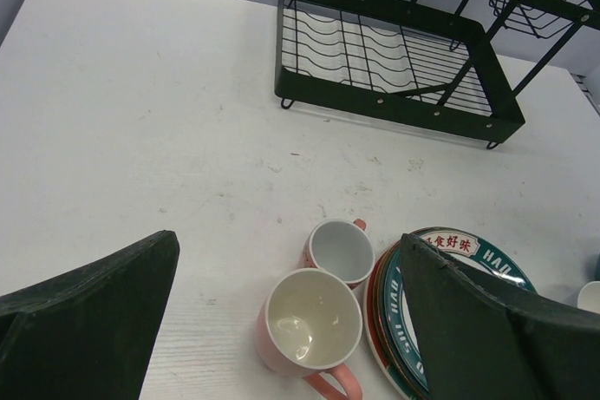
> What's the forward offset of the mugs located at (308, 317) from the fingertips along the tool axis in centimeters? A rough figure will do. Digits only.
7
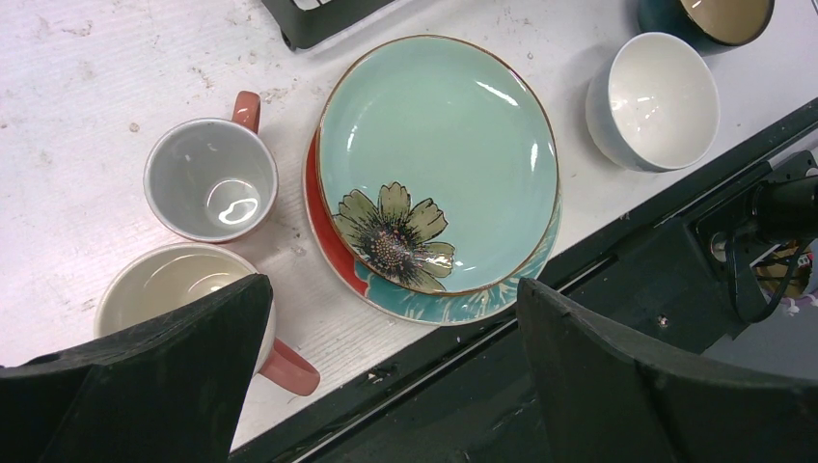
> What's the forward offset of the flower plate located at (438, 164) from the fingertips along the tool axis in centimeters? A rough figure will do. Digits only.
18
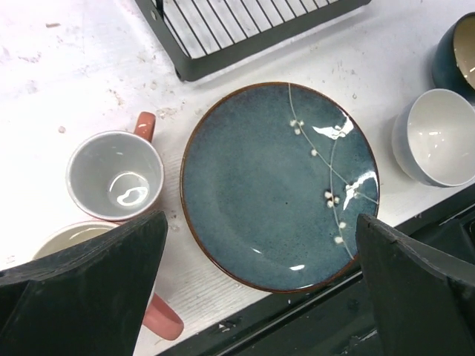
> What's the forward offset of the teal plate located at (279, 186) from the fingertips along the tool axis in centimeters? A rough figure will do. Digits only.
13
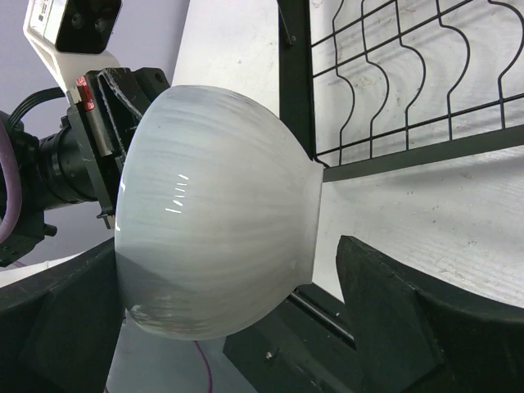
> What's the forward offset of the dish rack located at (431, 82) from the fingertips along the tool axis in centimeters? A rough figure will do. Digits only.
20
